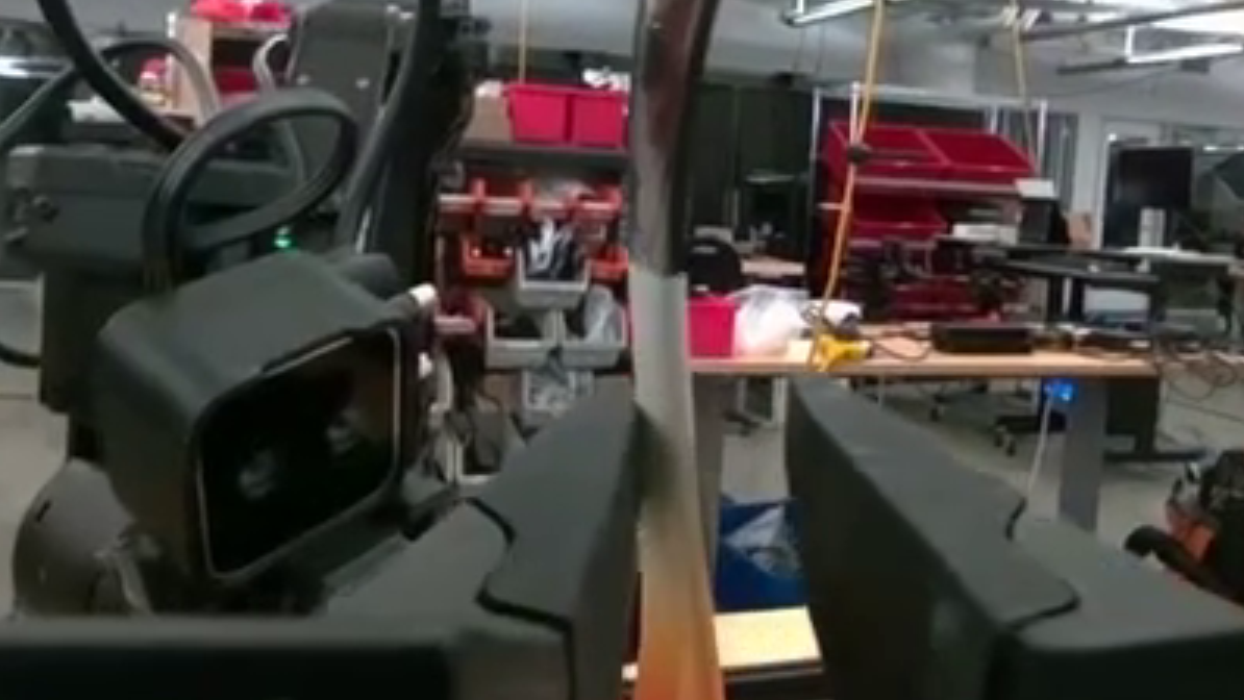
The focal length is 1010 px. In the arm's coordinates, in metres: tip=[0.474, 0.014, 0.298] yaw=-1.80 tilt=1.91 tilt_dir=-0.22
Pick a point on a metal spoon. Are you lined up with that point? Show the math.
Metal spoon: pixel (682, 20)
Where the gripper would land, going straight down: (697, 684)
Error right in the image: about -0.005 m
Error up in the image: about -0.010 m (measured in the arm's xy plane; from this camera angle, the point appears above the landing spot)
Image right, in the arm's axes = (cos(yaw), sin(yaw)) = (cos(-1.80), sin(-1.80)) = (-0.227, -0.974)
Image up, in the arm's axes = (-sin(yaw), cos(yaw)) = (0.974, -0.227)
Move = error right * image right + error up * image up = -0.005 * (-0.227, -0.974) + (-0.010) * (0.974, -0.227) = (-0.009, 0.007) m
Goal = tip + move = (0.474, 0.014) + (-0.009, 0.007) = (0.465, 0.021) m
Length of the move = sqrt((-0.009)^2 + 0.007^2) = 0.011 m
Lined up (within 0.02 m)? 0.011 < 0.02, so yes
